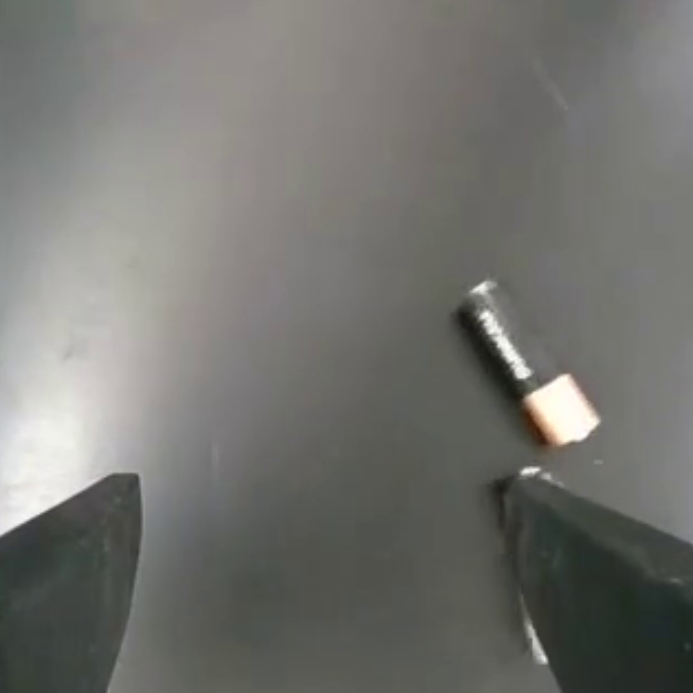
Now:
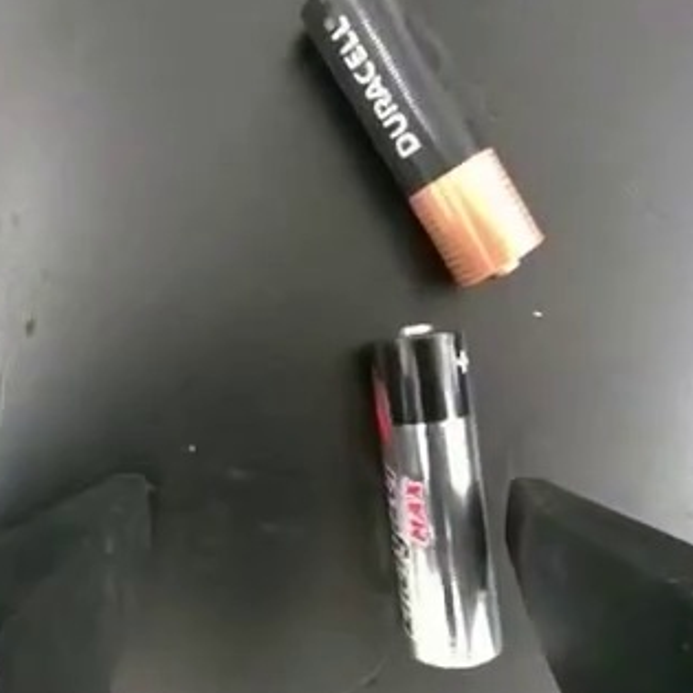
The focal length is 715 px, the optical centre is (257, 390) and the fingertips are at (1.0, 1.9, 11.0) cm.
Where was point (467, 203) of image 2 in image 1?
[555, 401]
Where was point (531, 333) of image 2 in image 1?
[595, 472]
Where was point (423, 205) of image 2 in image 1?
[529, 403]
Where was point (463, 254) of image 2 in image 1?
[553, 428]
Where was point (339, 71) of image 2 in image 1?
[483, 334]
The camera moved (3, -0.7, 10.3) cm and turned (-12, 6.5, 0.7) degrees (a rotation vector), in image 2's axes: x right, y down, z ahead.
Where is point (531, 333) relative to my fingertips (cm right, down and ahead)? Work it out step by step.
Match in image 1: (595, 472)
Lens distortion: too large to triangulate
Depth by eye ≈ 12.9 cm
Right of the camera = (x − centre x) × depth / focal length = (531 − 257) × 12.9 / 715 = 4.9 cm
Down from the camera = (y − centre y) × depth / focal length = (333 − 390) × 12.9 / 715 = -1.0 cm
From the fingertips = (right, down, depth) − fingertips = (4.9, -1.0, 12.9) − (1.0, 1.9, 11.0) = (3.9, -2.9, 1.9) cm
Between the fingers? no
